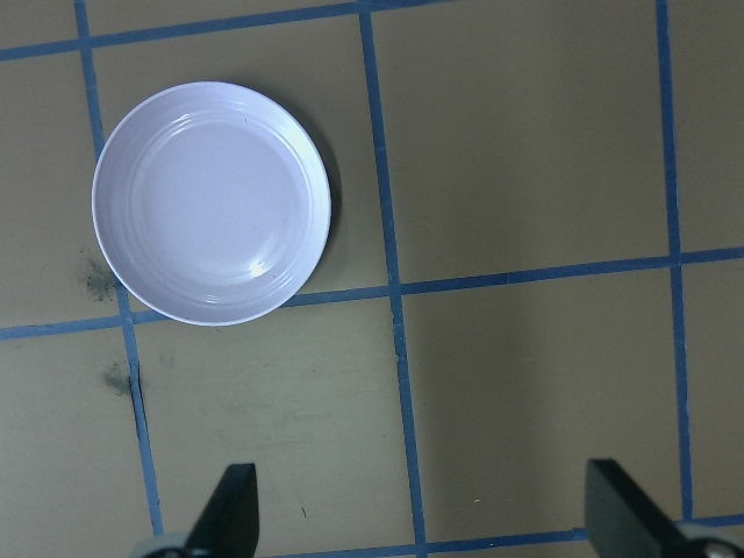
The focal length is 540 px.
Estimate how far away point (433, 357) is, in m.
0.47
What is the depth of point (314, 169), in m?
0.45
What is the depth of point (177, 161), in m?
0.46
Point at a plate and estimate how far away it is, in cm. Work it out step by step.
Pixel: (213, 198)
Edges: (210, 83), (210, 324)
Span in the image = 324 - 83 = 241 px
Actual span: about 20.0 cm
Depth = focal length * actual span / span in the image = 540 * 20.0 / 241 = 44.8 cm
